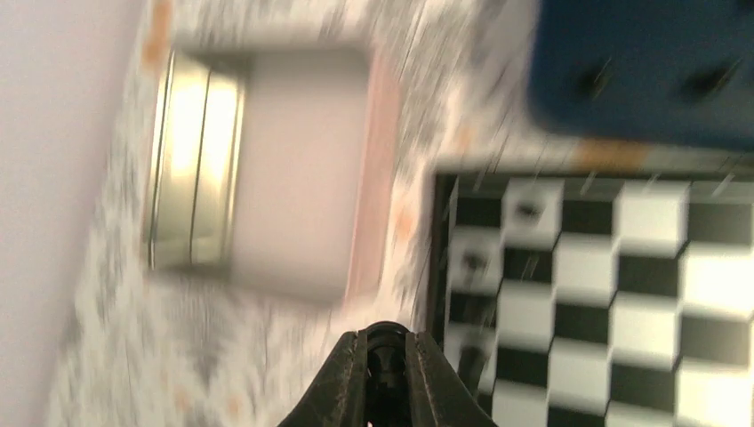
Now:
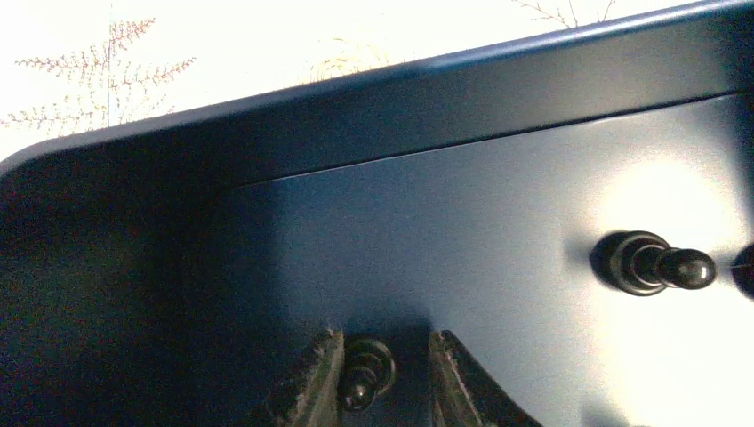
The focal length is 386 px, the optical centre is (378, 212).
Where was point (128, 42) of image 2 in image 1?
out of view
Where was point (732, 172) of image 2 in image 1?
out of view
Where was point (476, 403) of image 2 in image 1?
on the gripper
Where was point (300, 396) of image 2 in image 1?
on the gripper
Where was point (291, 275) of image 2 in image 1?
out of view
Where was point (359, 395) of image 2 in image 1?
moved
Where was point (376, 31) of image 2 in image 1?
out of view
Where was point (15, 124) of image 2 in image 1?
out of view
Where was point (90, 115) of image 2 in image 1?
out of view
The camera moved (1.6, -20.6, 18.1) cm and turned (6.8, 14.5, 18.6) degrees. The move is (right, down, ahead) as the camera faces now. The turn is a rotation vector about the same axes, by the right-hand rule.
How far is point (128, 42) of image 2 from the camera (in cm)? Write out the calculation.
Same point in image 1: out of view, so can't triangulate
Estimated depth ≈ 11.9 cm
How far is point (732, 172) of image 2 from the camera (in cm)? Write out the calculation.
Same point in image 1: out of view, so can't triangulate
Estimated depth ≈ 9.5 cm
